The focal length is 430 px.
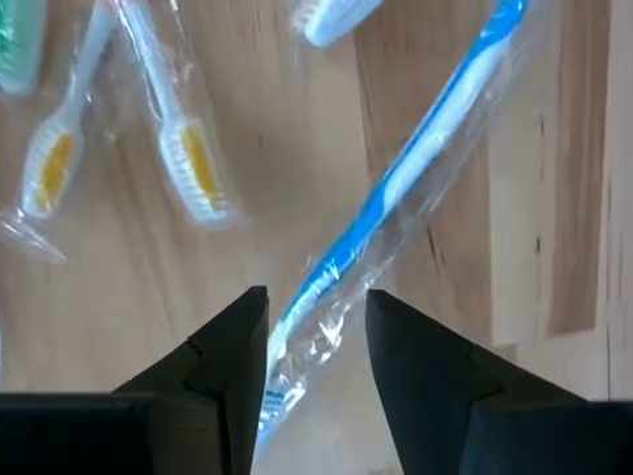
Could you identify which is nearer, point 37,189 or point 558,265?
point 37,189

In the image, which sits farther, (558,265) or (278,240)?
(558,265)

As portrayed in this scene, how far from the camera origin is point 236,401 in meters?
0.07

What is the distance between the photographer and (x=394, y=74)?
0.14 m

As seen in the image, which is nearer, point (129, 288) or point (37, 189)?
point (37, 189)

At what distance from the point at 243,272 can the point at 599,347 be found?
0.15 metres

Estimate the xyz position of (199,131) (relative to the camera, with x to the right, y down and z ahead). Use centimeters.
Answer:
(-3.4, -3.1, 12.2)

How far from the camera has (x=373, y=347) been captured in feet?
0.33

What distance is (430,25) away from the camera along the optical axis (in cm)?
14.2

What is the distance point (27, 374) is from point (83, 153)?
0.08 m

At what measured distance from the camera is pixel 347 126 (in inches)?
5.70

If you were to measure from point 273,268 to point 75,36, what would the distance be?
9.6cm

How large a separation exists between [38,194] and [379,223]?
0.11 metres

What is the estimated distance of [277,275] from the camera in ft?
0.50

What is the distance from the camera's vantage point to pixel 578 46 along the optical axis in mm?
152

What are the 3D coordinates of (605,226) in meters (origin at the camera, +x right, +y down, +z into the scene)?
(0.109, -0.004, 0.170)

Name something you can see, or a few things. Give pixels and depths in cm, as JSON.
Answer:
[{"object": "blue toothbrush", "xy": [412, 157], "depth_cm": 14.8}]

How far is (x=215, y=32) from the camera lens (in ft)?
0.43
